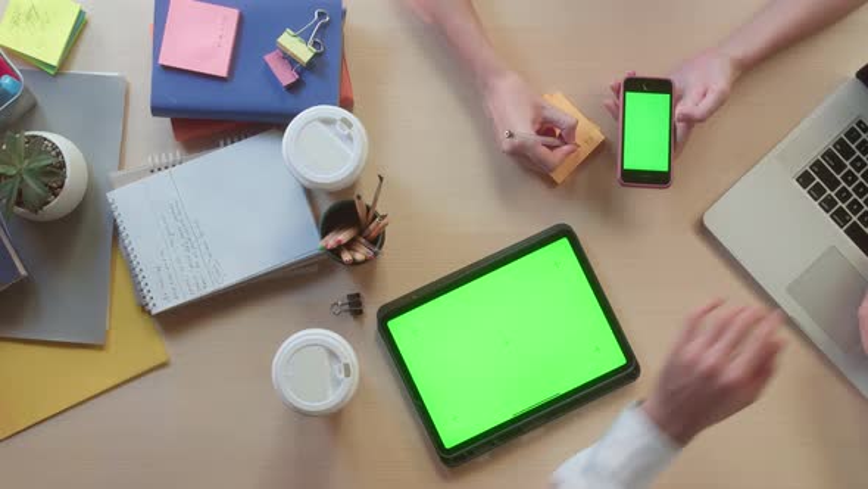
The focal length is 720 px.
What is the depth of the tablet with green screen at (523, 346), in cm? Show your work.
Opposite edges: (405, 390), (605, 294)
True size across the view ≈ 24.4 cm
Size in pixels = √((605 - 405)² + (390 - 294)²) = 222 px
Distance from the camera = focal length × true size / size in pixels = 720 × 24.4 / 222 = 79.1 cm
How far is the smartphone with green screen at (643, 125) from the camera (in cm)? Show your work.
Opposite edges: (648, 77), (646, 187)
True size across the view ≈ 12.3 cm
Size in pixels = √((648 - 646)² + (187 - 77)²) = 110 px
Distance from the camera = focal length × true size / size in pixels = 720 × 12.3 / 110 = 80.5 cm
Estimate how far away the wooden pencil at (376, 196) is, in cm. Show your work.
Opposite edges: (381, 174), (367, 225)
True size across the view ≈ 5.6 cm
Size in pixels = √((381 - 367)² + (225 - 174)²) = 53 px
Distance from the camera = focal length × true size / size in pixels = 720 × 5.6 / 53 = 76.1 cm
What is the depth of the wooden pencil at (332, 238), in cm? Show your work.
Opposite edges: (320, 244), (348, 234)
True size across the view ≈ 3.1 cm
Size in pixels = √((348 - 320)² + (244 - 234)²) = 30 px
Distance from the camera = focal length × true size / size in pixels = 720 × 3.1 / 30 = 74.4 cm
